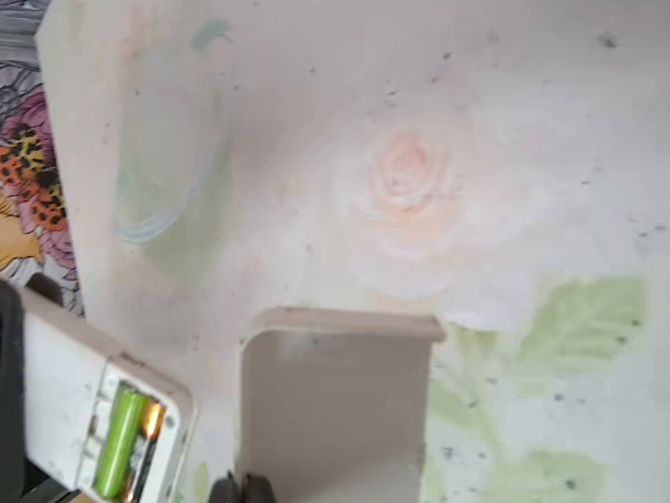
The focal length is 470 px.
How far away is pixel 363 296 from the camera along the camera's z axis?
265mm

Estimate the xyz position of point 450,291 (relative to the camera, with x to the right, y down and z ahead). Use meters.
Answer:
(0.050, 0.017, 0.231)

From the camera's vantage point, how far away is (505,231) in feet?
0.69

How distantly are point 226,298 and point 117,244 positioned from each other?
8.22 inches

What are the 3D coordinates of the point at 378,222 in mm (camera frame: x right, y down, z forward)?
(20, -14, 251)

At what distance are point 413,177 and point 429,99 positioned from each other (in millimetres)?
33

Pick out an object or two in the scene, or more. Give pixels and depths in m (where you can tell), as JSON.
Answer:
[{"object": "opened remote", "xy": [63, 387], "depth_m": 0.161}, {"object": "cover", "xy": [338, 430]}]

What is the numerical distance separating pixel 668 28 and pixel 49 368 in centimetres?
23.7

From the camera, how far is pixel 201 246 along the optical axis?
366 millimetres

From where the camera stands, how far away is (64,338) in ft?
0.53

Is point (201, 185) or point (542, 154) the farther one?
point (201, 185)

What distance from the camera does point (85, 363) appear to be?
15.9 cm

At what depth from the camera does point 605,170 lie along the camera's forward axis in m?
0.19

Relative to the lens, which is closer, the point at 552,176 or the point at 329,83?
the point at 552,176

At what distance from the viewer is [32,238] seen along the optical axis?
594 millimetres

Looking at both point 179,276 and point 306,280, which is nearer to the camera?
point 306,280

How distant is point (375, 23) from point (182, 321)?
0.940ft

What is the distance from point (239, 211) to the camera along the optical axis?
32.7cm
